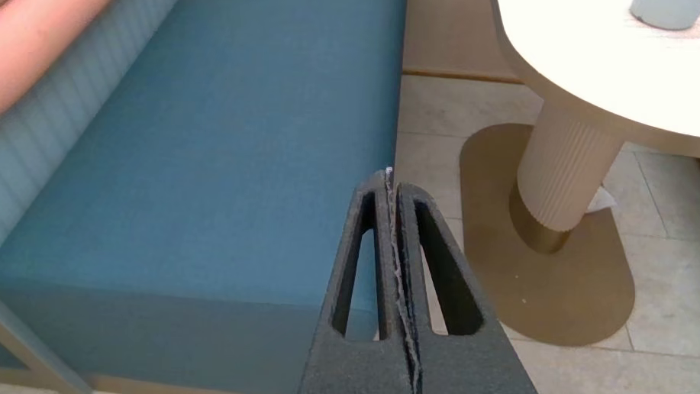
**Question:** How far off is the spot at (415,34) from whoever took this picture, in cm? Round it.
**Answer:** About 164 cm.

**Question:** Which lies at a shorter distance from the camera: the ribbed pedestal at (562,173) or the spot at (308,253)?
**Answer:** the spot at (308,253)

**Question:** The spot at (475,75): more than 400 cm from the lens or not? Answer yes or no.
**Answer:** no

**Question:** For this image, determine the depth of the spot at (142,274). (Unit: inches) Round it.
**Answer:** About 23 in from the camera.

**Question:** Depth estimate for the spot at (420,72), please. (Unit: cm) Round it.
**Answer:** Around 173 cm.

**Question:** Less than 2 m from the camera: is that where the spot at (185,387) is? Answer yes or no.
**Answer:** yes

